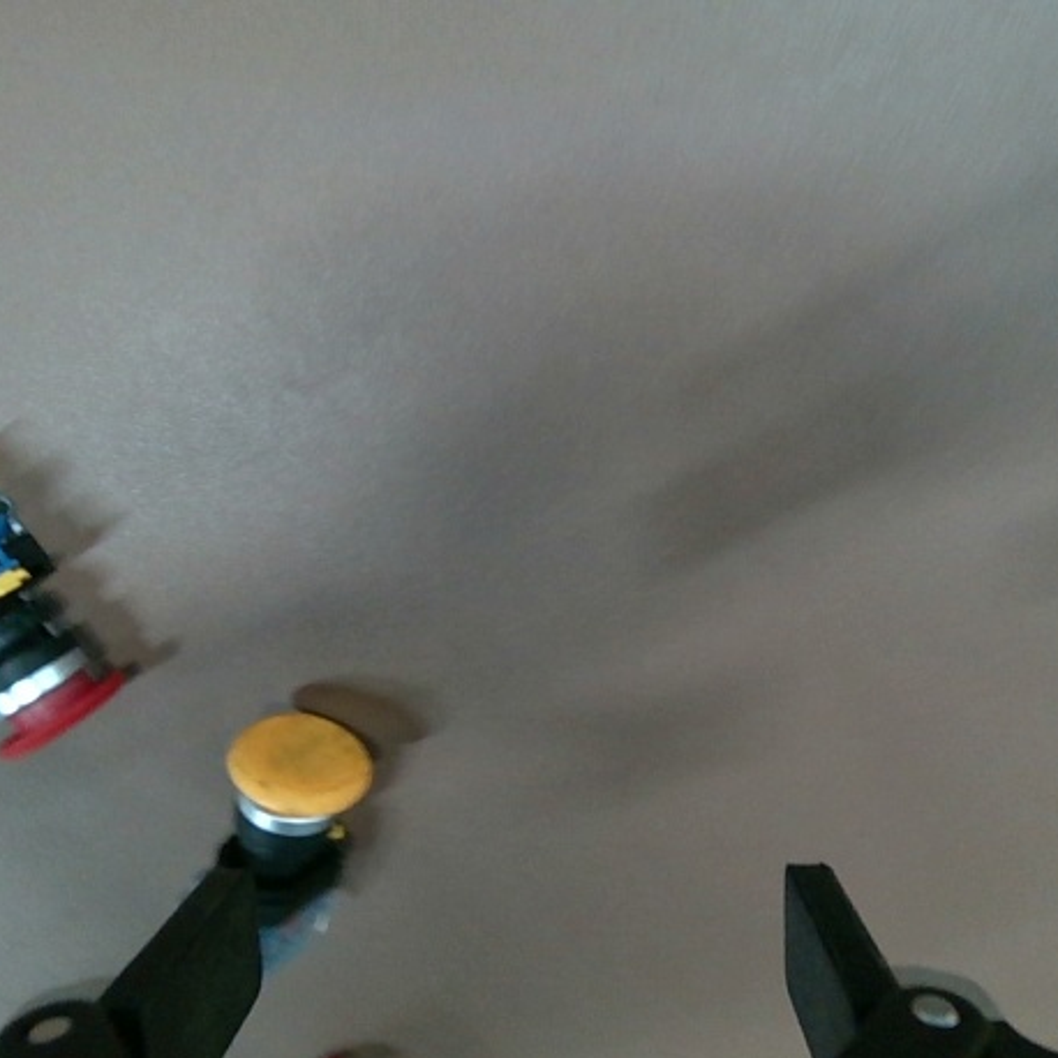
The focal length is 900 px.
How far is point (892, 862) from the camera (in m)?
0.255
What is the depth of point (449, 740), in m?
0.262
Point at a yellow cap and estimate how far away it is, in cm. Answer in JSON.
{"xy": [294, 763], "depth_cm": 24.2}
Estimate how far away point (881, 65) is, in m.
0.172
